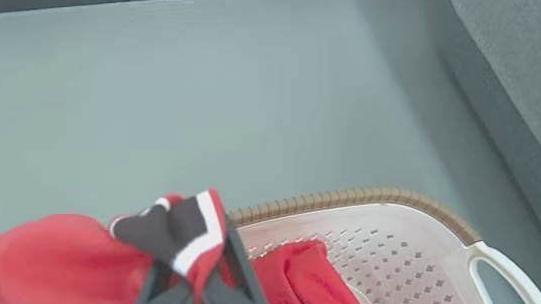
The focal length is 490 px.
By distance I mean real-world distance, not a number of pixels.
For the log: distance between pixel (x=19, y=90) and pixel (x=340, y=229)? Roughly is fine.
Answer:
363 millimeters
For the log: distance between pixel (x=521, y=139) and pixel (x=170, y=29)? Roughly is fine.
Answer:
395 millimeters
For the log: distance between pixel (x=162, y=83) and pixel (x=140, y=56)? Roughly is fine.
Answer:
45 millimeters
How far is pixel (x=521, y=139) from me, looking through this camera? Roughly is fine.
Answer:
507 millimeters
